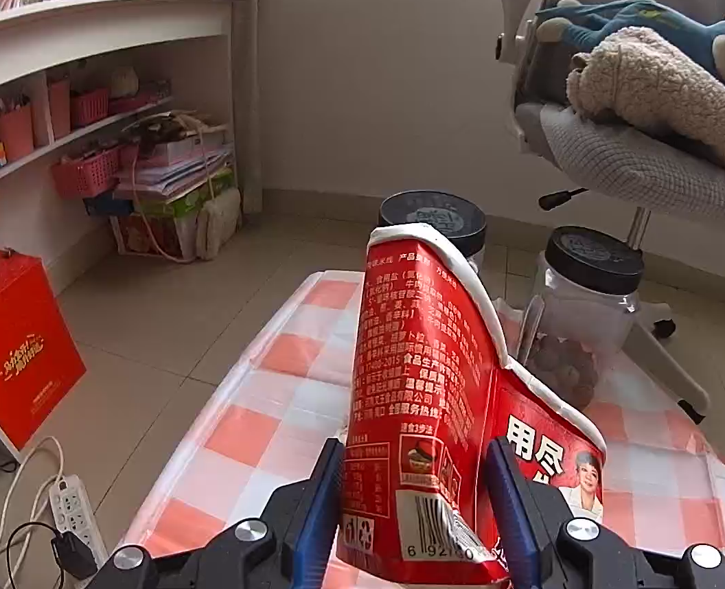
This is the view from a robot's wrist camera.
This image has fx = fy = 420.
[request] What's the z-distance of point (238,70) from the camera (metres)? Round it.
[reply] 1.08m
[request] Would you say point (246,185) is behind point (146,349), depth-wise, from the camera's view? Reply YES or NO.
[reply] YES
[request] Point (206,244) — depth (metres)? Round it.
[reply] 1.15m
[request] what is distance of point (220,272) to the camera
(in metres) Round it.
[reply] 1.11m
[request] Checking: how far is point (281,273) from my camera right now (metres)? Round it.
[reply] 1.11m
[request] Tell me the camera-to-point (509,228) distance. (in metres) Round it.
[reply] 1.23m
